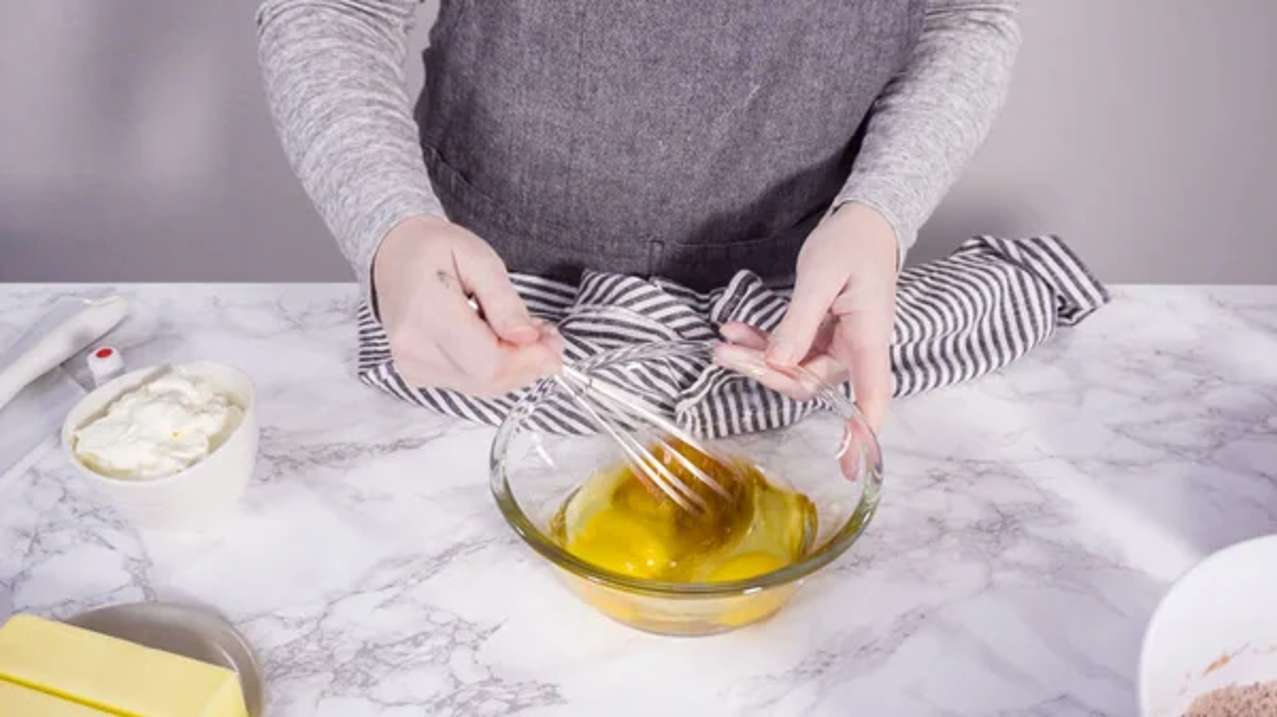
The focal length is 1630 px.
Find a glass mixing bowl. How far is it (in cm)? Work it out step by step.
Position in the image: (780, 454)
Edges: (494, 488), (877, 488)
Apparent span = 877 − 494 = 383 px
Physical span ≈ 20.7 cm
Depth = focal length × physical span / apparent span = 1630 × 20.7 / 383 = 88.1 cm
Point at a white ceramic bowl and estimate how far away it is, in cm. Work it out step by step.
Position in the image: (184, 486)
Edges: (75, 467), (256, 452)
Apparent span = √((256 − 75)² + (467 − 452)²) = 182 px
Physical span ≈ 9.9 cm
Depth = focal length × physical span / apparent span = 1630 × 9.9 / 182 = 88.7 cm
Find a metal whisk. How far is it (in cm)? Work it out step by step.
Position in the image: (635, 447)
Edges: (565, 367), (731, 498)
Apparent span = √((731 − 565)² + (498 − 367)²) = 211 px
Physical span ≈ 11.6 cm
Depth = focal length × physical span / apparent span = 1630 × 11.6 / 211 = 89.6 cm
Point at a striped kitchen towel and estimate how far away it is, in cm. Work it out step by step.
Position in the image: (709, 396)
Edges: (365, 377), (1105, 294)
Apparent span = √((1105 − 365)² + (377 − 294)²) = 745 px
Physical span ≈ 46.4 cm
Depth = focal length × physical span / apparent span = 1630 × 46.4 / 745 = 101.5 cm
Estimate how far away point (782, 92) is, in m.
1.03
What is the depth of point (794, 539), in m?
0.85
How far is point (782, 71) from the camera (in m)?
1.02
